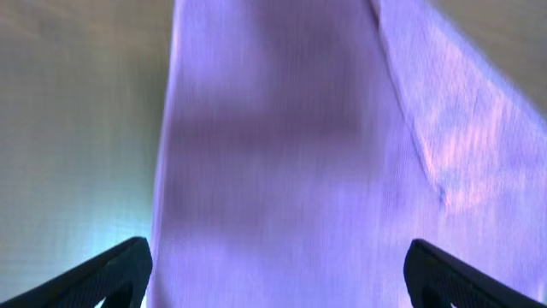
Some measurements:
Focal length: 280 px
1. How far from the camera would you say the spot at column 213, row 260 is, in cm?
About 16.1 cm.
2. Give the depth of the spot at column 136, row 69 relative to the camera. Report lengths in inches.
About 5.9 in.
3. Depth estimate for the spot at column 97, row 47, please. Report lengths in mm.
About 146 mm.
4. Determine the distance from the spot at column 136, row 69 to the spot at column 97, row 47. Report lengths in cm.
About 2.2 cm.
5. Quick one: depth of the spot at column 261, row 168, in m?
About 0.167 m.
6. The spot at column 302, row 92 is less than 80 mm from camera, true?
No.
